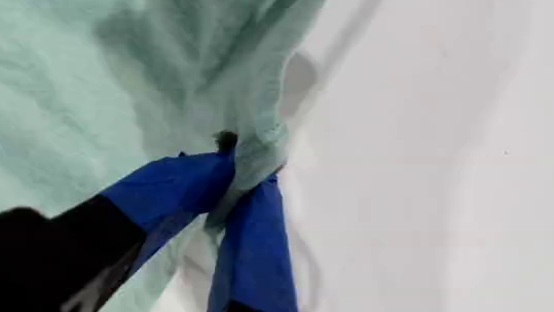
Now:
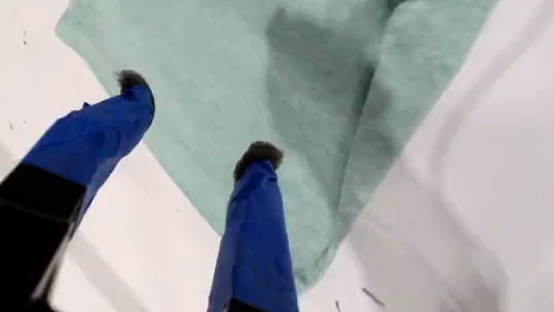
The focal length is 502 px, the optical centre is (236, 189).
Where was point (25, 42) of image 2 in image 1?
out of view
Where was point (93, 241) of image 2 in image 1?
out of view
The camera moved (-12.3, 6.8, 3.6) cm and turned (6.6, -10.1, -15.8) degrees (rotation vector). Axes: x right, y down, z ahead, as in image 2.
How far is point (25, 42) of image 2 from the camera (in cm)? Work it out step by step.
Same point in image 1: out of view, so can't triangulate
Estimated depth ≈ 39.8 cm
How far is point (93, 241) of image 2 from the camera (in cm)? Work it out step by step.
Same point in image 1: out of view, so can't triangulate
Estimated depth ≈ 41.5 cm
